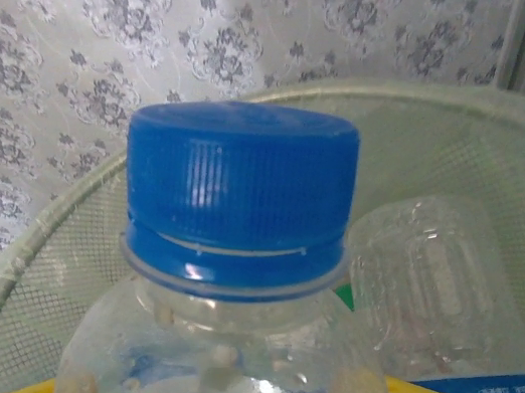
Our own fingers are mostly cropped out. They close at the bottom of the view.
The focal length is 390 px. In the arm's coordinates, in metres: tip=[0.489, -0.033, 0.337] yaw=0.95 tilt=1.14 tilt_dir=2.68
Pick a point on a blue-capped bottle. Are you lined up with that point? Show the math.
Blue-capped bottle: at (227, 332)
Where the gripper would land if it went straight down: (212, 390)
Offset right in the picture ≈ 0.011 m
Offset up in the picture ≈ 0.003 m
Picture right, in the arm's axes = (cos(yaw), sin(yaw)) = (cos(0.95), sin(0.95)) = (0.582, 0.813)
Picture up, in the arm's axes = (-sin(yaw), cos(yaw)) = (-0.813, 0.582)
Move = offset right × picture right + offset up × picture up = 0.011 × (0.582, 0.813) + 0.003 × (-0.813, 0.582) = (0.004, 0.011) m
New position = tip + move = (0.489, -0.033) + (0.004, 0.011) = (0.493, -0.022) m
Length of the move = √(0.004² + 0.011²) = 0.012 m
Lined up (within 0.02 m)? 0.012 < 0.02, so yes
